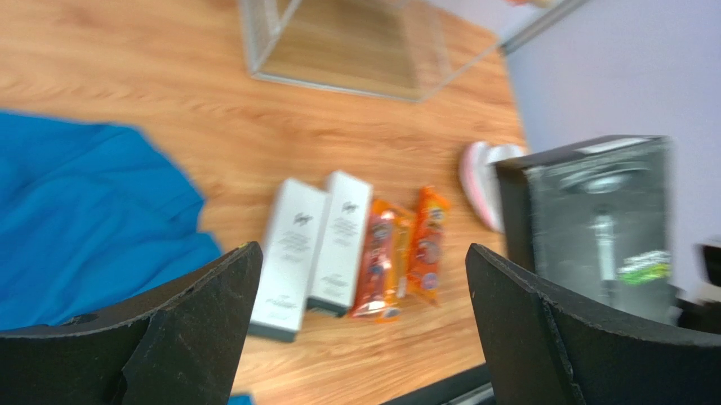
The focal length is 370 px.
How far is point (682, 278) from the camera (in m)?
0.656
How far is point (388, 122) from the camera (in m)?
0.595
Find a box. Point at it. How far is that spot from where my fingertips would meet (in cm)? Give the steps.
Where the fingertips would meet: pixel (363, 252), depth ≈ 14.9 cm
Box: pixel (296, 217), depth ≈ 41.6 cm
Ahead = object depth − fingertip depth = 41.6 − 14.9 = 26.7 cm
Right of the fingertips ≈ -7.8 cm
Down from the fingertips ≈ -0.6 cm
Straight-line distance = √(ahead² + right² + down²) = √(26.7² + (-7.8)² + (-0.6)²) = 27.8 cm
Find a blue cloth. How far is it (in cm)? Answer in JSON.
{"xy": [101, 239], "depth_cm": 30.8}
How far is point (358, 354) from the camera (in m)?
0.452
